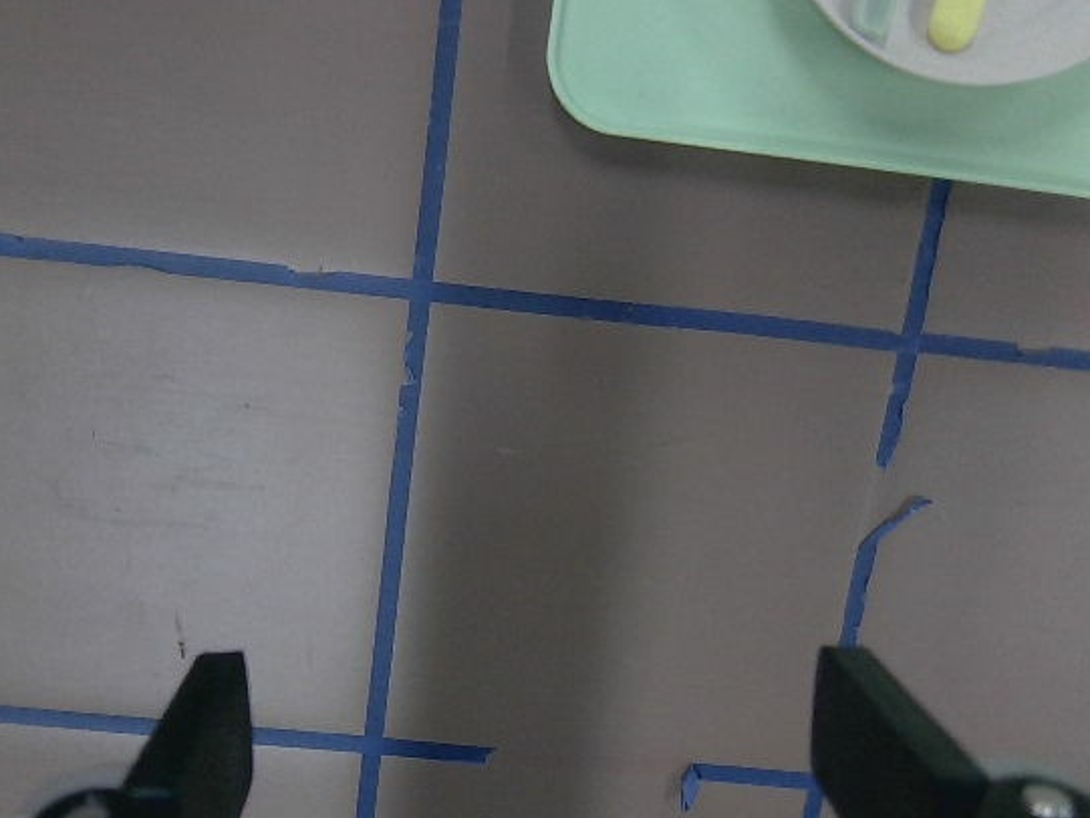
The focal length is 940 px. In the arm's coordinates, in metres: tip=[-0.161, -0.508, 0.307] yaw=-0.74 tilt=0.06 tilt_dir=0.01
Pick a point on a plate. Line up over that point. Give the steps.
Plate: pixel (1034, 33)
Spot straight below the gripper: (470, 421)
Error right in the image ≈ 0.256 m
Error up in the image ≈ 0.173 m
Image right, in the arm's axes = (cos(yaw), sin(yaw)) = (cos(-0.74), sin(-0.74)) = (0.738, -0.674)
Image up, in the arm's axes = (-sin(yaw), cos(yaw)) = (0.674, 0.738)
Move = error right × image right + error up × image up = 0.256 × (0.738, -0.674) + 0.173 × (0.674, 0.738) = (0.306, -0.045) m
Target = tip + move = (-0.161, -0.508) + (0.306, -0.045) = (0.145, -0.553) m
Distance to move = √(0.306² + (-0.045)²) = 0.309 m
Lined up to begin with (within 0.02 m)? 0.309 ≥ 0.02, so no
